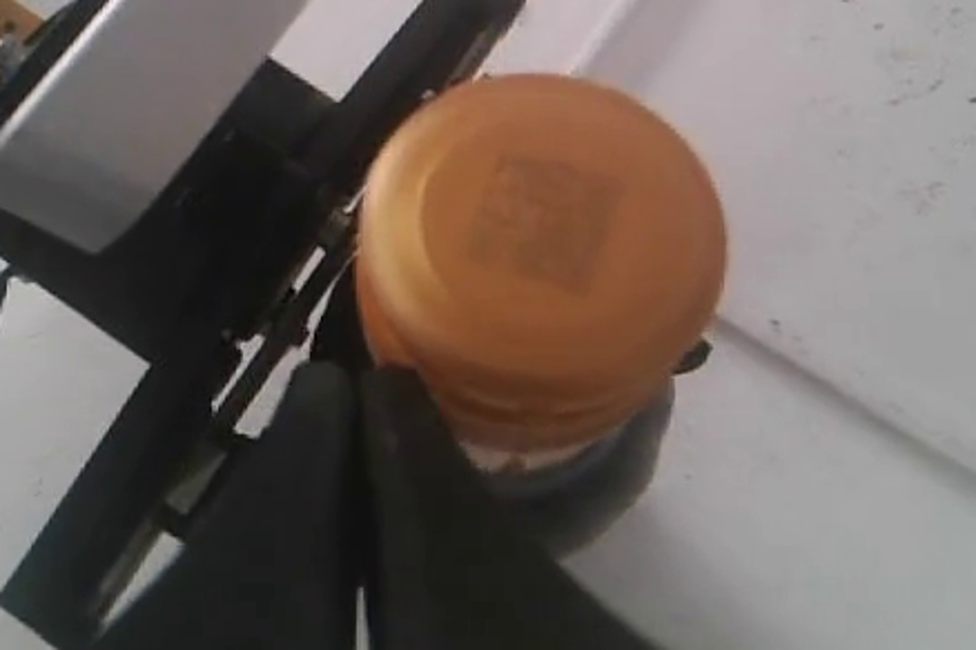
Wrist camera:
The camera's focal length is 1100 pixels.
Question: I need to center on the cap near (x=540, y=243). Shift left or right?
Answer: Looks like right.

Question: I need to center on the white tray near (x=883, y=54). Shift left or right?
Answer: Looks like right.

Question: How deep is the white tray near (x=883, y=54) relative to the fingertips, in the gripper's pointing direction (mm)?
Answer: Close to 280 millimeters.

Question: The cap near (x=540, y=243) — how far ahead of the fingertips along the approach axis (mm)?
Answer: 5 millimeters forward.

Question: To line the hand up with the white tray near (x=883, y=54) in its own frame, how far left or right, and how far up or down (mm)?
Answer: You'd move 197 millimeters right and 30 millimeters down.

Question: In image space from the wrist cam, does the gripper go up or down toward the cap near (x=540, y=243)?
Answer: Up.

